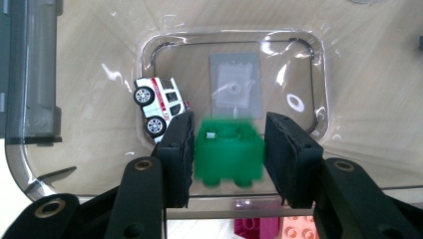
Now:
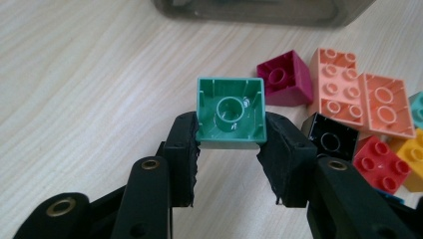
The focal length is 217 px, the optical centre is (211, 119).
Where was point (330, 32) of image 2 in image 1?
hidden
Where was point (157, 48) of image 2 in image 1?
hidden
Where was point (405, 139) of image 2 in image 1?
out of view
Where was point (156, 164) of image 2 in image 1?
on the gripper
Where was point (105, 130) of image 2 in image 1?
out of view
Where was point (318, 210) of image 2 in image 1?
on the gripper
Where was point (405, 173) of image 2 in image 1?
out of view
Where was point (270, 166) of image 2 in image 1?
on the gripper
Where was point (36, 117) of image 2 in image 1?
out of view
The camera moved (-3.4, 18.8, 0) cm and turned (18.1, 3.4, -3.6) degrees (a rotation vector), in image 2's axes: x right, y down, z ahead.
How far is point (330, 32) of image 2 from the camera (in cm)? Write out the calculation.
Match in image 1: hidden, so can't triangulate
Estimated depth ~ 20.9 cm
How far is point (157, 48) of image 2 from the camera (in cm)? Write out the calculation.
Match in image 1: hidden, so can't triangulate
Estimated depth ~ 18.8 cm
